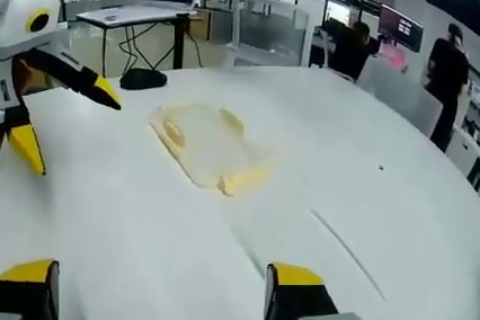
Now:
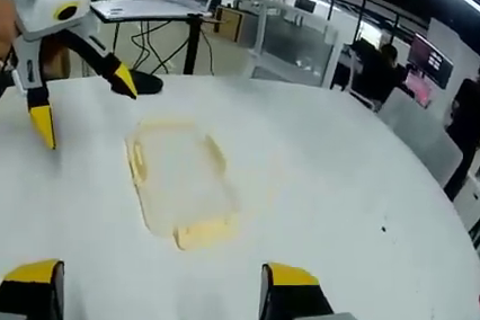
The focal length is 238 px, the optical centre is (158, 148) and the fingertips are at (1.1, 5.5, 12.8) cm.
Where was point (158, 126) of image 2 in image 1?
[177, 108]
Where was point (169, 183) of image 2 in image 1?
[202, 147]
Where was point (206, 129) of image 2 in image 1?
[219, 104]
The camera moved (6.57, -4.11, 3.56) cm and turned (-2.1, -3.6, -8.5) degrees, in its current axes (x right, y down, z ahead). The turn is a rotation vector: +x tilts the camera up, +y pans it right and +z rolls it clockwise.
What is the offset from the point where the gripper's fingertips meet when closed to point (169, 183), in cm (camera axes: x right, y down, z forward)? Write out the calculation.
Same point in image 1: (202, 147)
Lens distortion: small
Without the rotation = (202, 147) rotated by (2.1, 3.6, 8.5) degrees = (218, 146)
Parallax in x = 218 - 169 = 49 px
Pixels from centre = 218 - 158 = 60 px
Depth = (focal length × move right - pixels from centre × move ahead) / parallax = (238 × 6.57 - 60 × 3.56) / 49 = (1563.66 - 213.6) / 49 = 1350.06 / 49 = 27.6 cm
Right of the camera = (x - centre x) × depth / focal length = (169 - 158) × 27.6 / 238 = 1.3 cm
Down from the camera = (y - centre y) × depth / focal length = (183 - 148) × 27.6 / 238 = 4.1 cm
Offset = (right, down, depth) - fingertips = (1.3, 4.1, 27.6) - (1.1, 5.5, 12.8) = (0.2, -1.4, 14.8) cm
Would closing now pinch that exact spot? no
